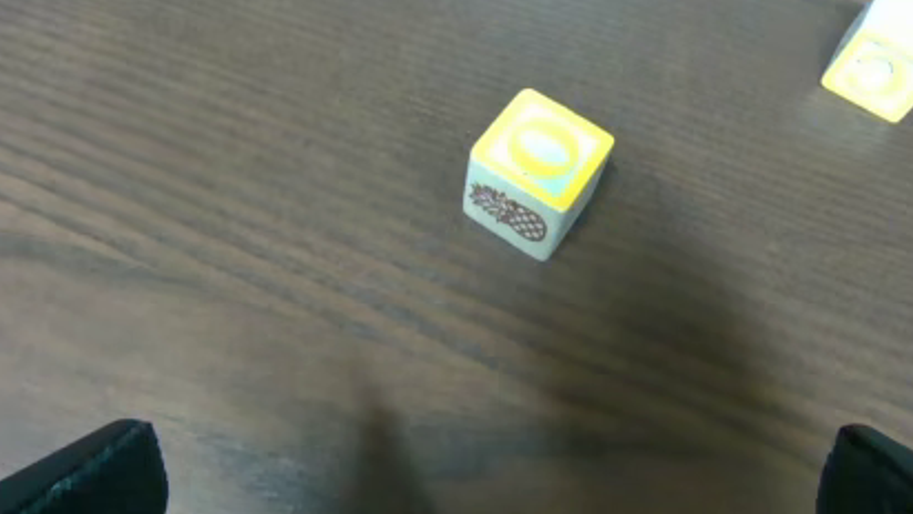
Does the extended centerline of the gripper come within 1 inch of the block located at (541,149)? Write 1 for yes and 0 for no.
1
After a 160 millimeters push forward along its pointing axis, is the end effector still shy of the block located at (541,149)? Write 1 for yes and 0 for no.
0
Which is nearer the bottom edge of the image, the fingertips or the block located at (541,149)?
the fingertips
